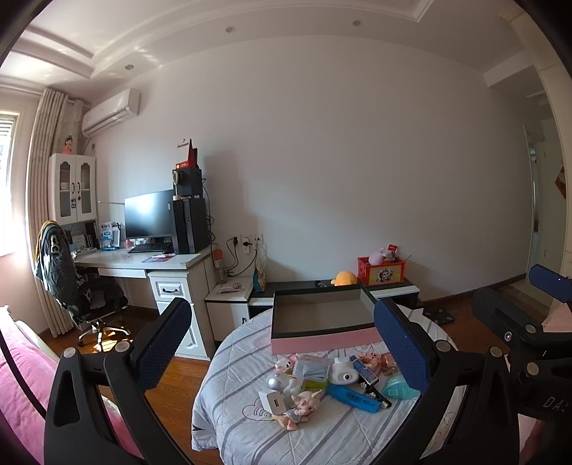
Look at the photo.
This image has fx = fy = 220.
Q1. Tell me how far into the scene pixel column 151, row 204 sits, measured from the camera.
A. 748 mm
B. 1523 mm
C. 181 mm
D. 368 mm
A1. B. 1523 mm

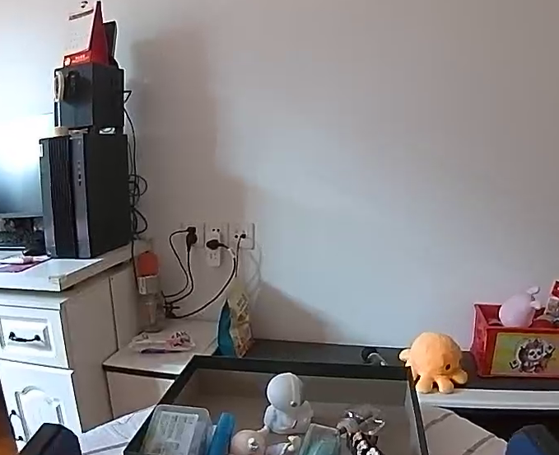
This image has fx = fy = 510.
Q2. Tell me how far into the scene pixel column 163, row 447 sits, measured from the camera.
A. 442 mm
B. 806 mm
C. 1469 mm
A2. A. 442 mm

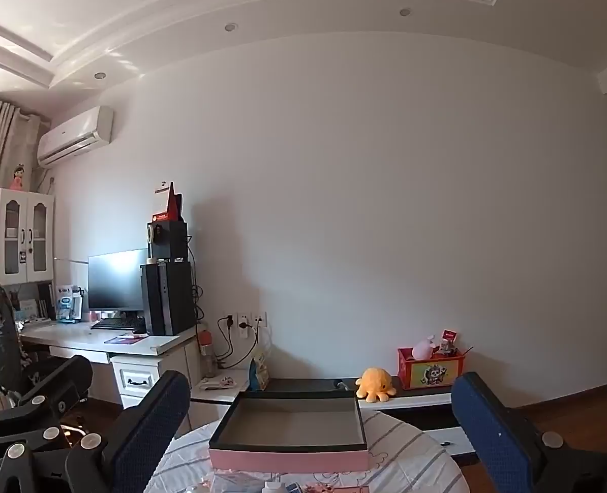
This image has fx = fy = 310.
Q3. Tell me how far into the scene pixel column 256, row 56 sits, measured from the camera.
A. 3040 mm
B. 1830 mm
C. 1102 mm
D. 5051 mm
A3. B. 1830 mm

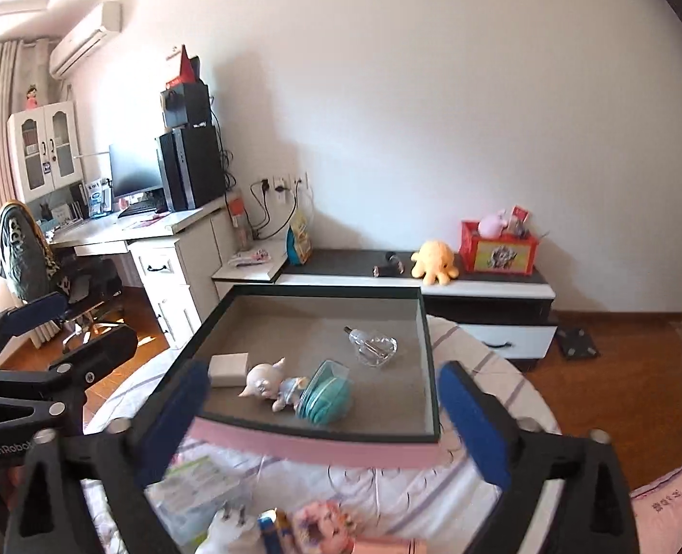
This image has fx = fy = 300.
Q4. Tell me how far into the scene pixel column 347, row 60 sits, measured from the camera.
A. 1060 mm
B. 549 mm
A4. A. 1060 mm

